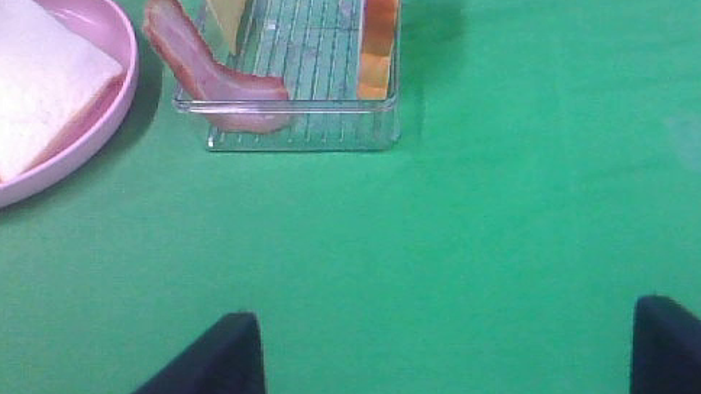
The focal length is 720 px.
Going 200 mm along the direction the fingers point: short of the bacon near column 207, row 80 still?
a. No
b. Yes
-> b. Yes
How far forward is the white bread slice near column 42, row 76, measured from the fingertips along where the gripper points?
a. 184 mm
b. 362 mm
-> b. 362 mm
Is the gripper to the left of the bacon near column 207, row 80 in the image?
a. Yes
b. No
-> b. No
